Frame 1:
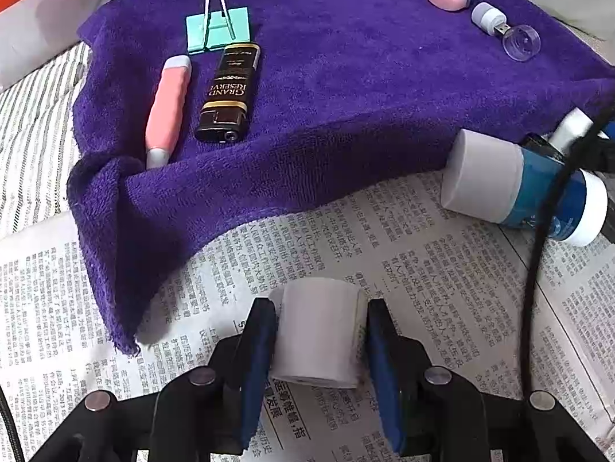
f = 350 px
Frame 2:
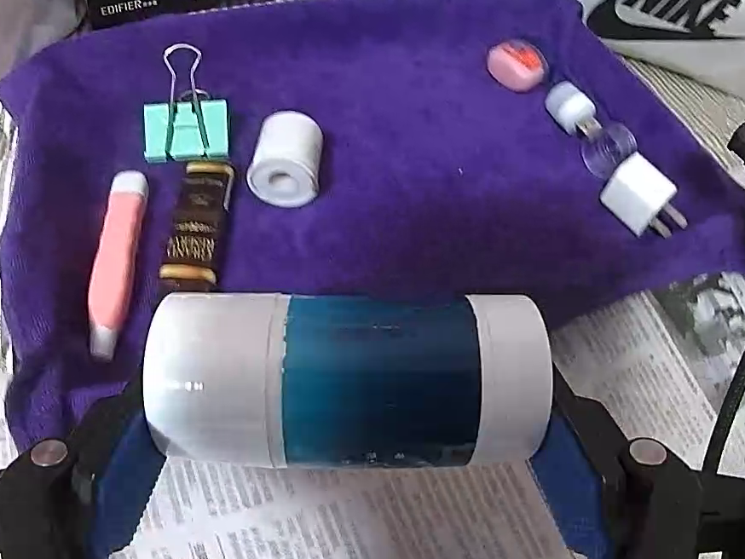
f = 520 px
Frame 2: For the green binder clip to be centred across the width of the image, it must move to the right.
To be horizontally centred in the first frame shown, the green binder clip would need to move right.
